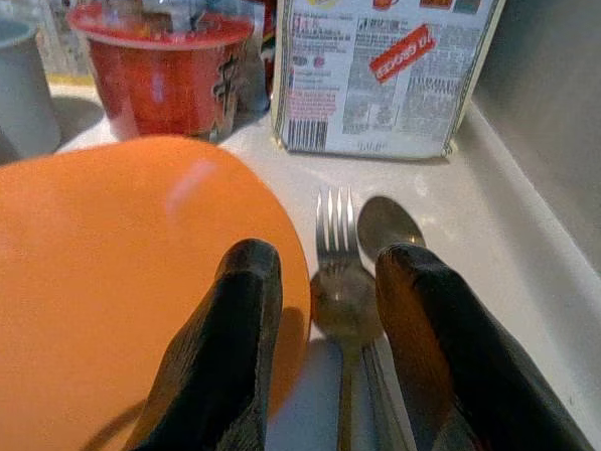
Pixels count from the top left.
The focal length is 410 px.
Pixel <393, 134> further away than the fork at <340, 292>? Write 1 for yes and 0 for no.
1
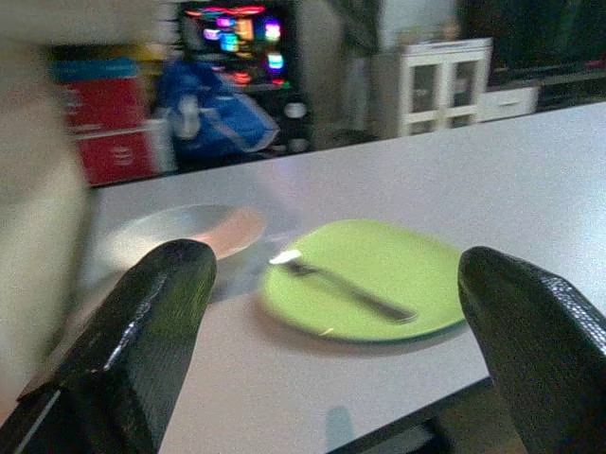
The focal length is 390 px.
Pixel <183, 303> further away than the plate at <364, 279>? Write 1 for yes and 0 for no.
0
